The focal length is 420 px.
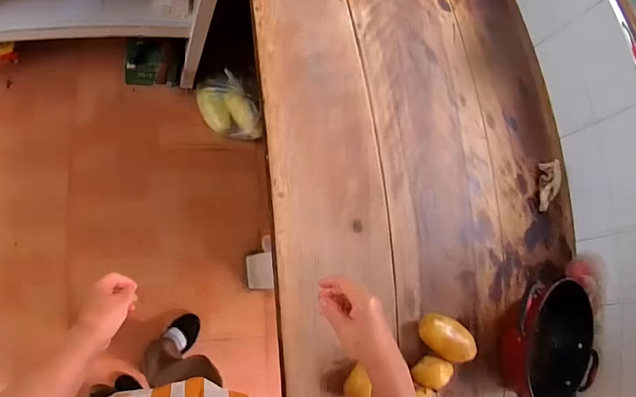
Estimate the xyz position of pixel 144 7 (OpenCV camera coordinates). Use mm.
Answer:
(-442, -515, 971)

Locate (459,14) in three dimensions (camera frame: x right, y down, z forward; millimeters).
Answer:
(342, -412, 868)

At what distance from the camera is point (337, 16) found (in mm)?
723

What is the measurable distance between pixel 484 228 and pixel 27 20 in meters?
1.22

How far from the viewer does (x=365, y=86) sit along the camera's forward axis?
710 millimetres

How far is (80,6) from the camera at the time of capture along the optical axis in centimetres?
90.8

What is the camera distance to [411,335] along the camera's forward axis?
64.1 centimetres

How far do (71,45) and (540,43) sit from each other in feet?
4.64

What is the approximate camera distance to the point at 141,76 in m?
1.18

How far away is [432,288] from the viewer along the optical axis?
688 millimetres

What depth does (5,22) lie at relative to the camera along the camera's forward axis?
84.6 centimetres

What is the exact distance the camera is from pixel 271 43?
0.66 metres

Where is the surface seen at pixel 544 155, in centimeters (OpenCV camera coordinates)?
(54.8, -9.7, 90.0)

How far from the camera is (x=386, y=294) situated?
2.127 ft
